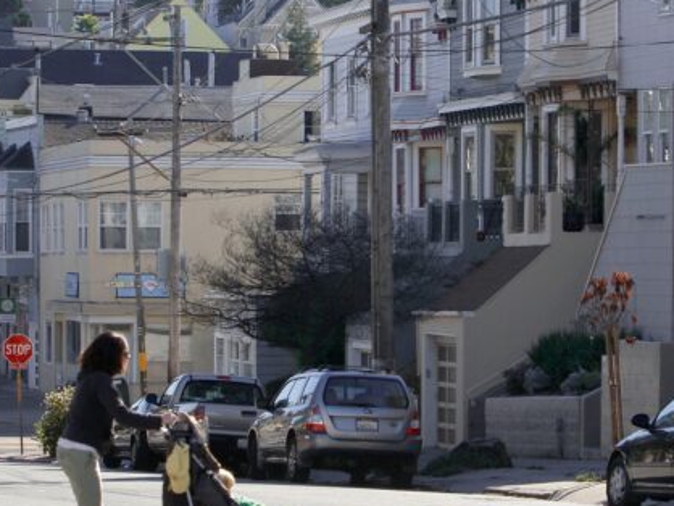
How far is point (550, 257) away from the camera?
40345 mm

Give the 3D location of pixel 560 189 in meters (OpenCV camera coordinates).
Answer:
(4.39, -1.25, 41.89)

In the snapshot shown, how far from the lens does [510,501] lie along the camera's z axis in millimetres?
25838

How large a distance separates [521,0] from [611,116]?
4.03 m

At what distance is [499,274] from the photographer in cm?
4096

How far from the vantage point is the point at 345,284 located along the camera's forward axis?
149ft

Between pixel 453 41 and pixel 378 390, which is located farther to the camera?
pixel 453 41

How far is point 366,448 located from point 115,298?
38.0 metres

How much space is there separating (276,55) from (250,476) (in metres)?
44.4

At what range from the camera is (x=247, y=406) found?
118 ft

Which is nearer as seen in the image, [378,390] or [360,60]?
[378,390]

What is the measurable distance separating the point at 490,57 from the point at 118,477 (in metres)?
18.1

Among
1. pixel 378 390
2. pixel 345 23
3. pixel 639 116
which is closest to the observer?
pixel 378 390

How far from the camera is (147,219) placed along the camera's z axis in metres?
67.8

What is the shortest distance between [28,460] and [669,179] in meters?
14.5

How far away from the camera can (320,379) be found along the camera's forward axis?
1220 inches

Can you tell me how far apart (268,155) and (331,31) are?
38.6 feet

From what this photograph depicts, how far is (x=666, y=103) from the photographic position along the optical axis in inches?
1516

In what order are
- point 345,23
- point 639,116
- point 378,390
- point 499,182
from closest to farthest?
point 378,390, point 639,116, point 499,182, point 345,23

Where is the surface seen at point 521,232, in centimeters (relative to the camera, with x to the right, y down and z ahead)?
(364, -40, 4201)

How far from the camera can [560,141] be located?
4248 centimetres

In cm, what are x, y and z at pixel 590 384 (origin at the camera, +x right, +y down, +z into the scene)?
(423, 219, 3550)
